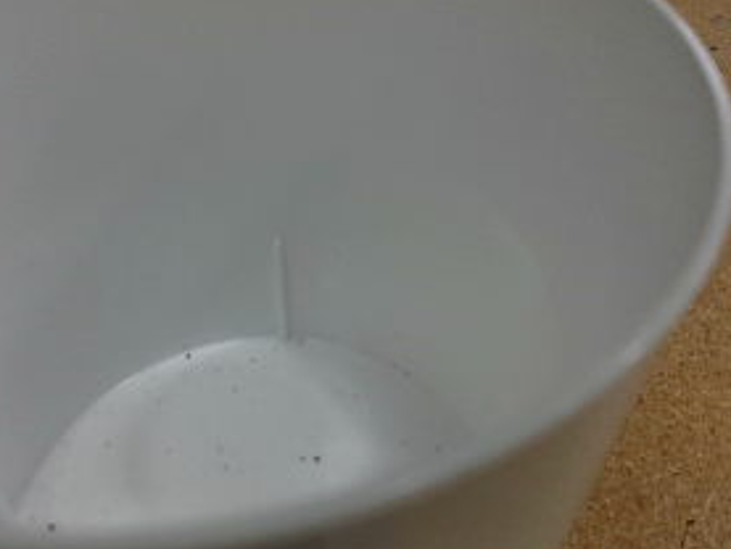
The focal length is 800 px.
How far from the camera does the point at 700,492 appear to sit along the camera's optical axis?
0.218 meters

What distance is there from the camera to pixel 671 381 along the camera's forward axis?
0.244m

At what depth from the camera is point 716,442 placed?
0.229m

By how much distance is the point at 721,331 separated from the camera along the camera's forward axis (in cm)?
25.8

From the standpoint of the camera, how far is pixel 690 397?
240 mm

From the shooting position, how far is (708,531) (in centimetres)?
21.0

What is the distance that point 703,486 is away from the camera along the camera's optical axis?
0.719 ft

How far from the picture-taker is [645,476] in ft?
0.725

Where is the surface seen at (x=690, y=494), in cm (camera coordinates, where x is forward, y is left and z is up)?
(21.7, -8.6, -5.9)

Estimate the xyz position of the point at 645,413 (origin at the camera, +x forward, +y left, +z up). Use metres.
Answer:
(0.235, -0.081, -0.040)

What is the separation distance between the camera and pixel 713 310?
0.867 feet
